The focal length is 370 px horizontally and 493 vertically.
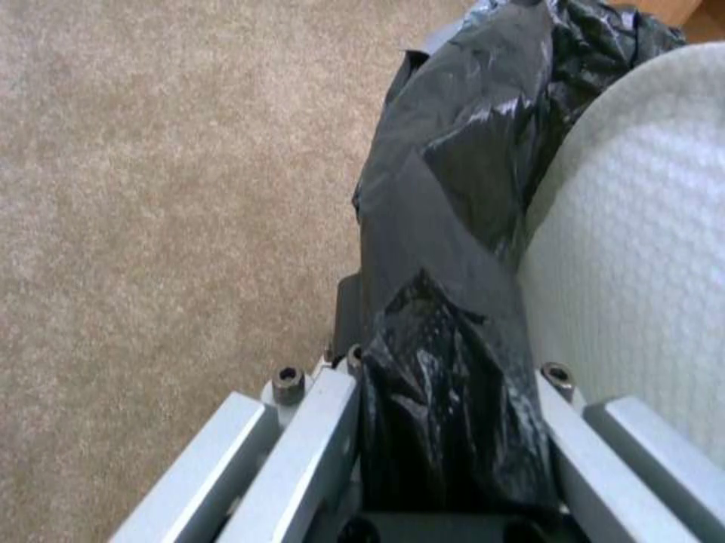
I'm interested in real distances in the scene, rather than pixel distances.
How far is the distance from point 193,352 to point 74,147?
218 mm

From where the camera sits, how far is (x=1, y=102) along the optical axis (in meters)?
0.380

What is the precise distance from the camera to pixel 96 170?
378mm

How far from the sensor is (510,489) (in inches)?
2.77

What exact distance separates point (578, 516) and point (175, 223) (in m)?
0.395

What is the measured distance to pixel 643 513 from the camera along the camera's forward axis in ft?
0.192

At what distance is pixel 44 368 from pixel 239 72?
0.328 m

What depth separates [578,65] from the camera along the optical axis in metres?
0.139

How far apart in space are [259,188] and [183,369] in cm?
17.1

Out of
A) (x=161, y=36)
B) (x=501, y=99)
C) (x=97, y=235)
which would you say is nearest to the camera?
(x=501, y=99)

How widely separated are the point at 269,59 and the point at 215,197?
188 mm

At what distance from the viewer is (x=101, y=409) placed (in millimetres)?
300

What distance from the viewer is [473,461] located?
0.249 feet

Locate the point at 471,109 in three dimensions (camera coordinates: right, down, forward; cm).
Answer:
(2.9, -3.2, 9.7)

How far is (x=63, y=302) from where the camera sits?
323 mm

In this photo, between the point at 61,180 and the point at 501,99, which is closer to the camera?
the point at 501,99

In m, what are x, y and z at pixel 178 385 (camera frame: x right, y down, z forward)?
(-0.161, 0.077, 0.323)

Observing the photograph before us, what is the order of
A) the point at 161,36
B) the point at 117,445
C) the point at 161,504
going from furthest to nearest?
the point at 161,36, the point at 117,445, the point at 161,504

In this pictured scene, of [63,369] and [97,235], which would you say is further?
[97,235]

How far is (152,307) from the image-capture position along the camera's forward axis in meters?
0.341

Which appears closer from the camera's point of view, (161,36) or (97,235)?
(97,235)

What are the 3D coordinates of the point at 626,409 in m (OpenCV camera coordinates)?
(0.058, 0.023, 0.079)

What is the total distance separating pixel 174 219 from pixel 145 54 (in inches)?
7.51
